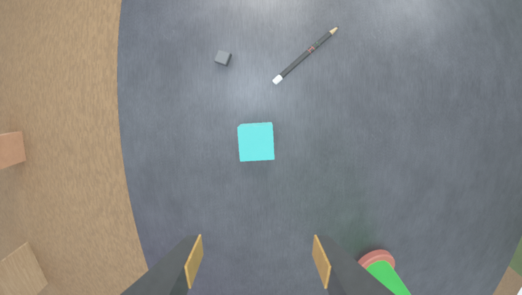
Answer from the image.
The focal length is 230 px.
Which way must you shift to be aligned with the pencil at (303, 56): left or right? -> right
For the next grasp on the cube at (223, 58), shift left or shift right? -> left
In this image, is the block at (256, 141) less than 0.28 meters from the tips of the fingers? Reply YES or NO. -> YES
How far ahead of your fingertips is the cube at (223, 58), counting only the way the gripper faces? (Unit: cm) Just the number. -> 23.2
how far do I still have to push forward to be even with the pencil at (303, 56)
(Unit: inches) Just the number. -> 9.4
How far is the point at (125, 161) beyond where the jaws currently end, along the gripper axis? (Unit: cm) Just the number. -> 26.5
